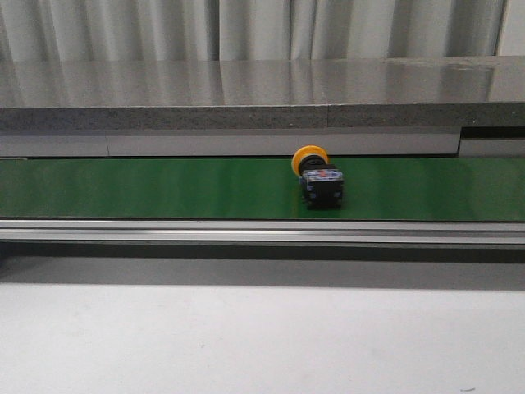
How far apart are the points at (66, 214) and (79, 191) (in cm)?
5.2
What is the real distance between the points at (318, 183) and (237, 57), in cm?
97.1
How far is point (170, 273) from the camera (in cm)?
39.8
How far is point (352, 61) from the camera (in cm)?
125.0
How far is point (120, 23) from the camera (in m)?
1.216
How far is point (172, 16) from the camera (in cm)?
122.1
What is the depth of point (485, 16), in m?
1.179
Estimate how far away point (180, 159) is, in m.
0.483
